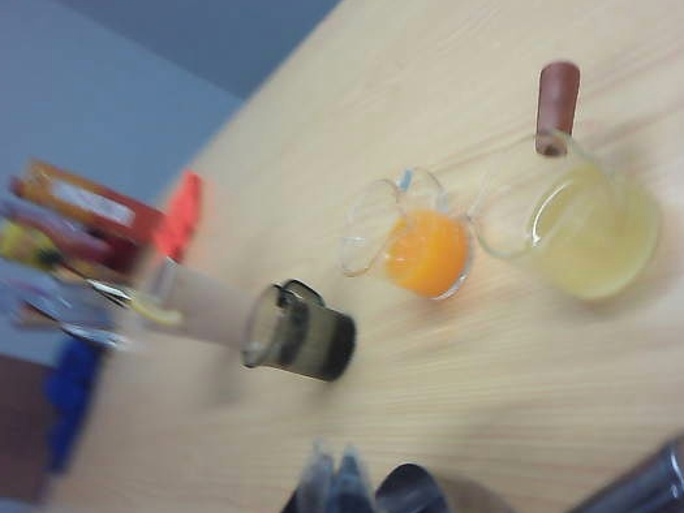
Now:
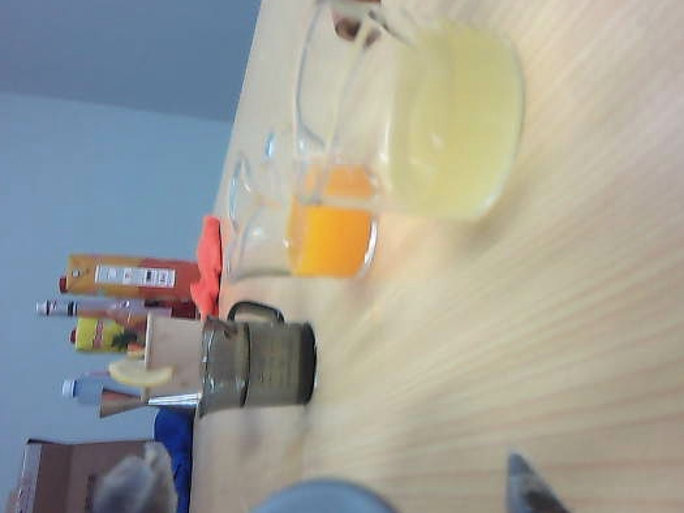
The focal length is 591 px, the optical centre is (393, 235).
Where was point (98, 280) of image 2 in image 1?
[54, 195]
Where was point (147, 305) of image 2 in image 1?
[90, 233]
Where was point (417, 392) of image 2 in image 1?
[492, 400]
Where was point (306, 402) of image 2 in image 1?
[331, 380]
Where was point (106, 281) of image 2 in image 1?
[62, 198]
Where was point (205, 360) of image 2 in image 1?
[272, 322]
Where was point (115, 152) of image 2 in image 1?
[67, 61]
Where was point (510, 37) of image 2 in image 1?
[653, 193]
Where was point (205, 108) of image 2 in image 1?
[175, 51]
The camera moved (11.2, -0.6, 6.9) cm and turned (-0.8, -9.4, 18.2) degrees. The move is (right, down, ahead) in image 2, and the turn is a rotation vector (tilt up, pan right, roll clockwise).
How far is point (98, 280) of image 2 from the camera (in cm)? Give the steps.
In image 1: (54, 195)
Lens distortion: small
Corrected for the turn = (54, 195) rotated by (0.8, 9.4, -18.2) degrees = (174, 275)
Shift in x = 174 − 98 = 76 px
Pixels from centre = 174 − 393 = -219 px
Depth = (focal length × move right − pixels from centre × move ahead) / shift = (591 × 11.2 − (-219) × 6.9) / 76 = (6619.2 − (-1511.1)) / 76 = 8130.3 / 76 = 107.0 cm
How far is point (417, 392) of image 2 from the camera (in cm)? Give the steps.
In image 1: (492, 400)
Lens distortion: small
Corrected for the turn = (492, 400) rotated by (0.8, 9.4, -18.2) degrees = (642, 343)
Shift in x = 642 − 417 = 225 px
Pixels from centre = 642 − 393 = 249 px
Depth = (focal length × move right − pixels from centre × move ahead) / shift = (591 × 11.2 − 249 × 6.9) / 225 = (6619.2 − 1718.1) / 225 = 4901.1 / 225 = 21.8 cm
